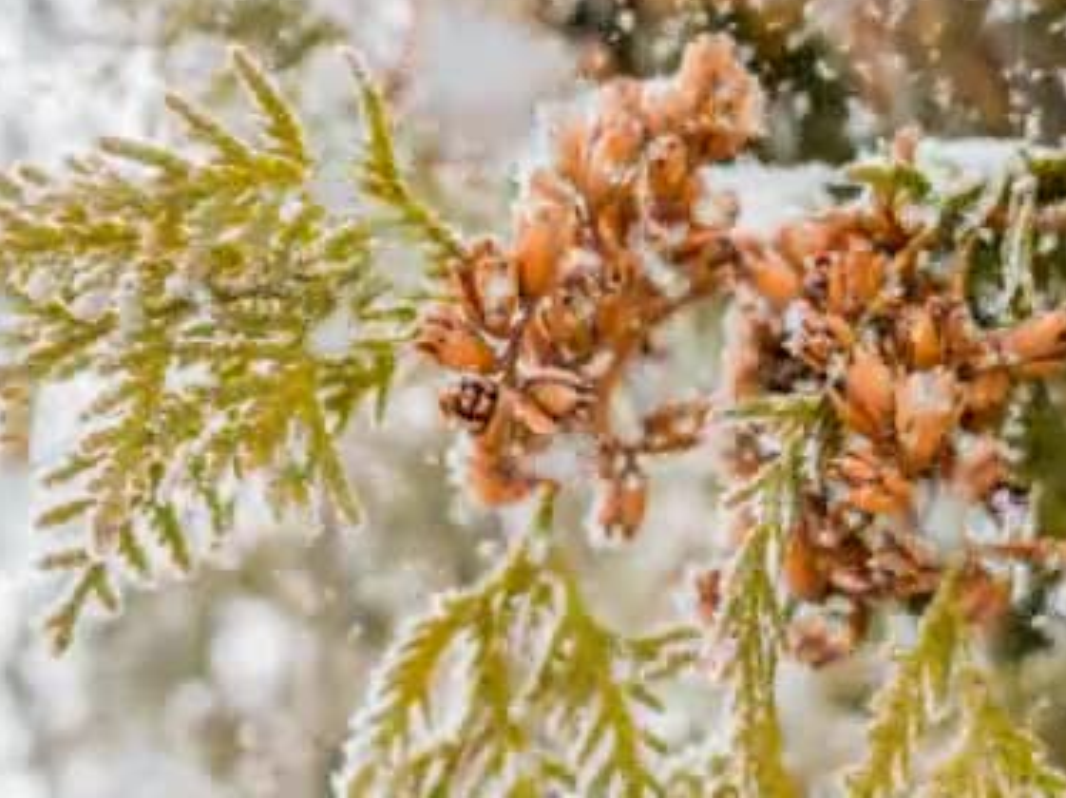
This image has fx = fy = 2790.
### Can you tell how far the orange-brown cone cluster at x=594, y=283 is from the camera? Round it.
0.27 metres.

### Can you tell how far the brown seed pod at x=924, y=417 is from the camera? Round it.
0.26 metres.

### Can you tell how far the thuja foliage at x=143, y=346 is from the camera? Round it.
0.27 metres.

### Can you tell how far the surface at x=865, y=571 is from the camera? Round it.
0.27 metres.

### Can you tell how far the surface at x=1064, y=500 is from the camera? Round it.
0.32 metres.

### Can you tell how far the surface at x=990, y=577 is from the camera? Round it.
0.28 metres.

